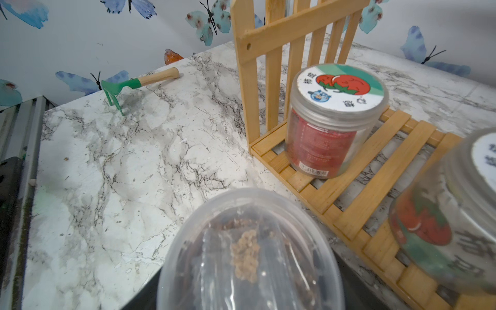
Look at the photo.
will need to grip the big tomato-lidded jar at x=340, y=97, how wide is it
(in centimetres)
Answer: Around 7.8 cm
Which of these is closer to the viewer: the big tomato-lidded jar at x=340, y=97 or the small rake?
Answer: The big tomato-lidded jar
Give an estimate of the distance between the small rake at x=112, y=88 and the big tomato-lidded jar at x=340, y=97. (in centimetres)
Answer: Around 38.1 cm
